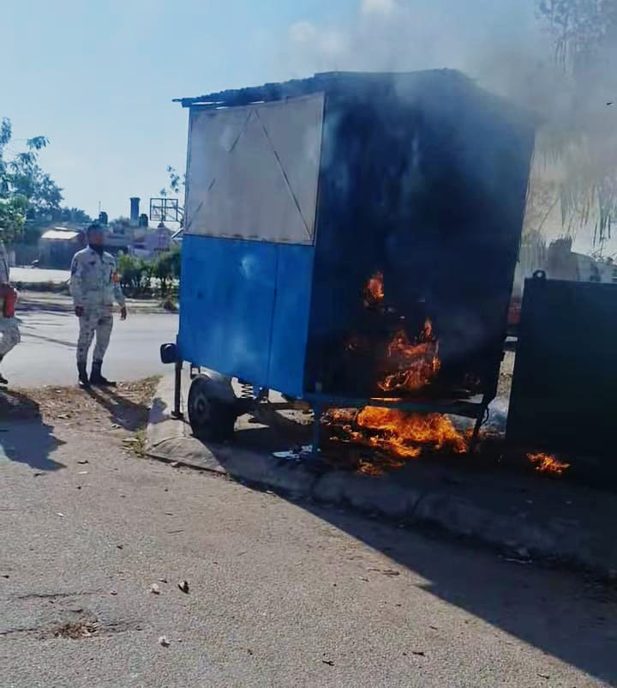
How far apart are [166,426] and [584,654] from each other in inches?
195

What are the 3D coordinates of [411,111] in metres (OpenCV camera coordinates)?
(0.80, -1.80, 6.53)

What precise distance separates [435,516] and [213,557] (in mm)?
1636

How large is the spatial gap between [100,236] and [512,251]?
5.10 meters

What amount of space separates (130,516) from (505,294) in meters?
3.70

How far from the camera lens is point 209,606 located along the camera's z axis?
161 inches

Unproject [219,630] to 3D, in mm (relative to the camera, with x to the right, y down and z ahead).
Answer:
(-399, 1290, 3807)

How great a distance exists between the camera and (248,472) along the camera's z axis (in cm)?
666

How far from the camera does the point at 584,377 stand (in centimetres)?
620

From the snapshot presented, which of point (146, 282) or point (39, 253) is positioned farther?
point (39, 253)

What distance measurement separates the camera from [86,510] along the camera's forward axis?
545 cm

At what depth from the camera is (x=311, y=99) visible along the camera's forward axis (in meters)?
6.19

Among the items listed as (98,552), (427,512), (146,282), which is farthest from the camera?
(146,282)

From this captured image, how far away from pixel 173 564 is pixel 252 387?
337 centimetres

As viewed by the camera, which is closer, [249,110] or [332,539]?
[332,539]

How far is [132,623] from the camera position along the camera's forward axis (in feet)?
12.6

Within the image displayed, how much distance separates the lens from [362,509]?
590 centimetres

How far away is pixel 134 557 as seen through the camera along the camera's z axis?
468 cm

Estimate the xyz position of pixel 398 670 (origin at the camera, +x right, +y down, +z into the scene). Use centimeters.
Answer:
(38, 136, 353)

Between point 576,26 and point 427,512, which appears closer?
point 427,512

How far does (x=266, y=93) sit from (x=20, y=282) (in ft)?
87.8

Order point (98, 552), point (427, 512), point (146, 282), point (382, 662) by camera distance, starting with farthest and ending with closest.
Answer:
point (146, 282) > point (427, 512) > point (98, 552) > point (382, 662)

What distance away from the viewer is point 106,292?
1015cm
